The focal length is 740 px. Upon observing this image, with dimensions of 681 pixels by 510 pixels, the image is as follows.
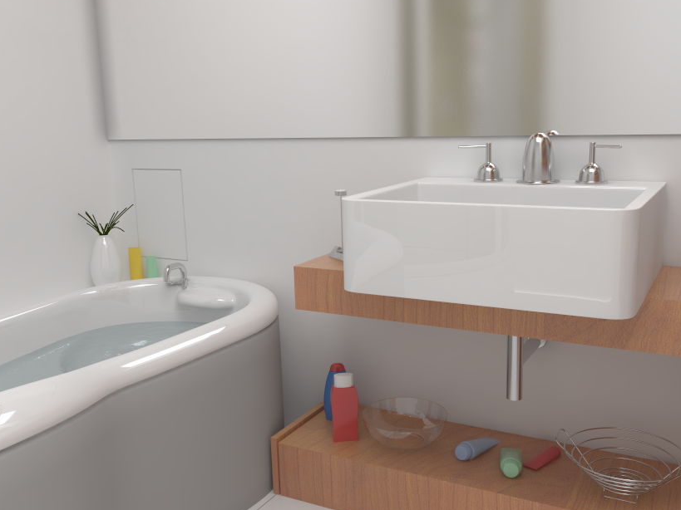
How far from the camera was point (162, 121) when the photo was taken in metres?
2.61

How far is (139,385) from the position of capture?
5.73 feet

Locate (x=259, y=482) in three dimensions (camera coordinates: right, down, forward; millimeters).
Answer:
(-239, 668, 2164)

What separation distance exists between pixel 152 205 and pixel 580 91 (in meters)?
1.56

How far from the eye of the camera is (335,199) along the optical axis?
7.68 feet

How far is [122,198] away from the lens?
9.15 ft

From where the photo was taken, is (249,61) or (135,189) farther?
(135,189)

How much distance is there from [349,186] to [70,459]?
3.93 ft

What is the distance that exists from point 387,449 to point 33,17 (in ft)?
5.93

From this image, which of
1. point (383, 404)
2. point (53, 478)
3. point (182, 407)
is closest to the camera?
point (53, 478)

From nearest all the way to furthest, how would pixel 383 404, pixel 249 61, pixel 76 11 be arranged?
pixel 383 404 → pixel 249 61 → pixel 76 11

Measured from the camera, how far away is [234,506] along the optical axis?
6.82ft

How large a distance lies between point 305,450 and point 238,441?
200 millimetres

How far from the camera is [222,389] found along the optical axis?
1.99 metres

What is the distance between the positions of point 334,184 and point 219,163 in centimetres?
46

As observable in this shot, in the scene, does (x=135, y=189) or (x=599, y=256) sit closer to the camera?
(x=599, y=256)

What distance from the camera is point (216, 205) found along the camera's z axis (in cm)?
258

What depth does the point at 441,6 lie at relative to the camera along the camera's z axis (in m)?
2.05

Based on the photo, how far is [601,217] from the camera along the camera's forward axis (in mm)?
1426

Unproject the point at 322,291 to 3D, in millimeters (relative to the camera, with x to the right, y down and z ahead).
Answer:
(-50, 98, 1997)

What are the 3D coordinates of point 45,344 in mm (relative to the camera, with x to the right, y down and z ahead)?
(-907, 275, 2262)

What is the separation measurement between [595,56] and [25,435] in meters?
1.57

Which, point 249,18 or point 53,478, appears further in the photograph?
point 249,18
